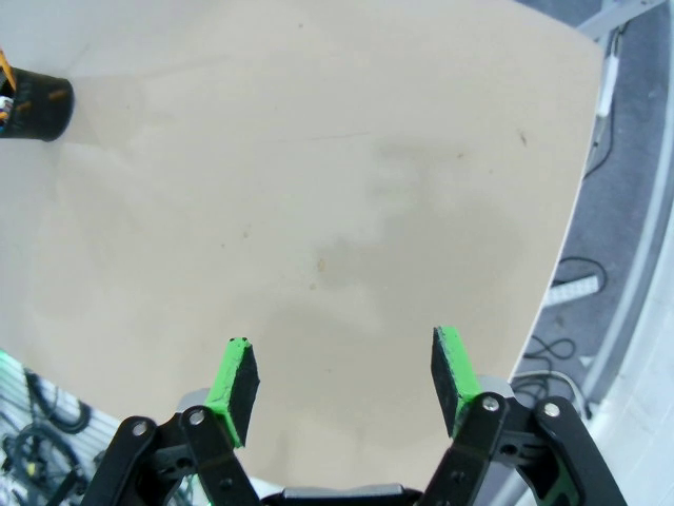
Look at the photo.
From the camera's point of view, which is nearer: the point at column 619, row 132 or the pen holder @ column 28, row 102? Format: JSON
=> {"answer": "pen holder @ column 28, row 102"}
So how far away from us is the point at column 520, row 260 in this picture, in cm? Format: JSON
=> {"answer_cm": 33.8}
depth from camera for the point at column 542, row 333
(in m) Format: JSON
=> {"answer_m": 1.277}
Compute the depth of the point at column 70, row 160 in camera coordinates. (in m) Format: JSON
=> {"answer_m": 0.354}
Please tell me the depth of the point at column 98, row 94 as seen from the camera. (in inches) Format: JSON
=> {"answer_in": 13.3}
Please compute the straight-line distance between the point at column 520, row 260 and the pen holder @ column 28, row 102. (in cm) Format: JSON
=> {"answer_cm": 52.0}
